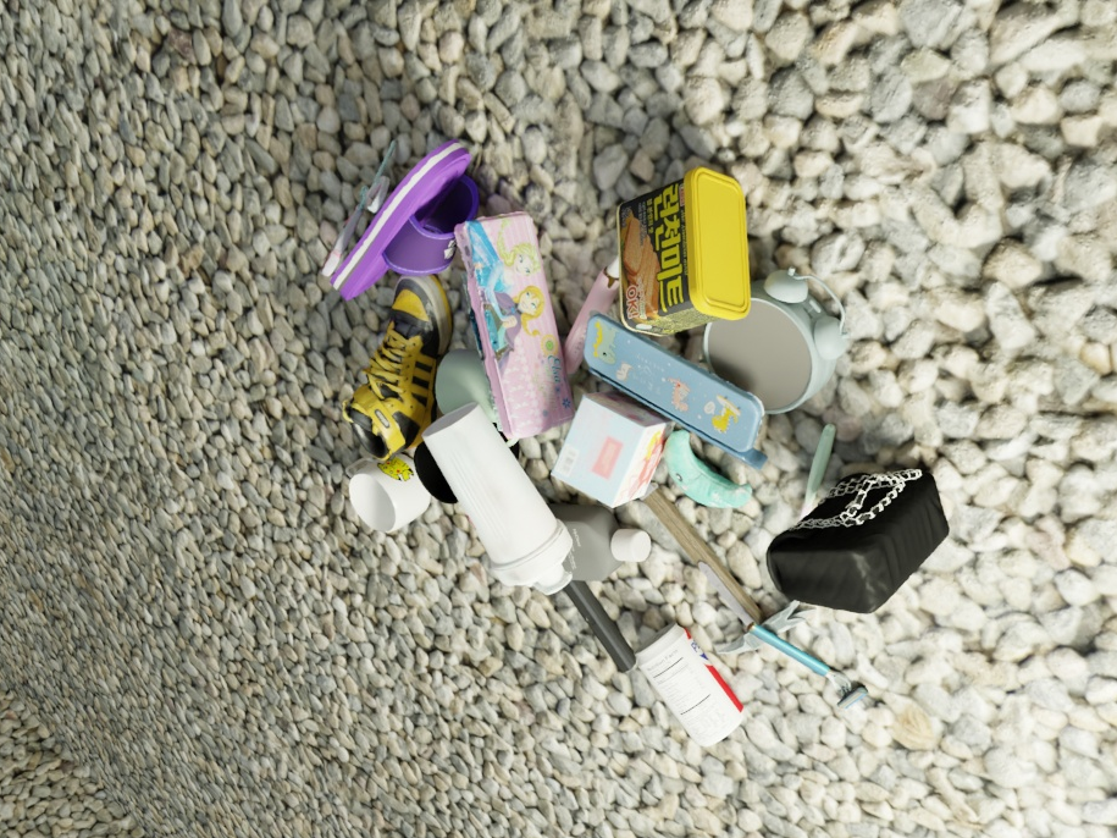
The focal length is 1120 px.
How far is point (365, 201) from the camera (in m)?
1.229
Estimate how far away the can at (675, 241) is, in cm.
102.3
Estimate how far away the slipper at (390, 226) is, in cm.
122.7
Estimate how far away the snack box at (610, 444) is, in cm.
116.3
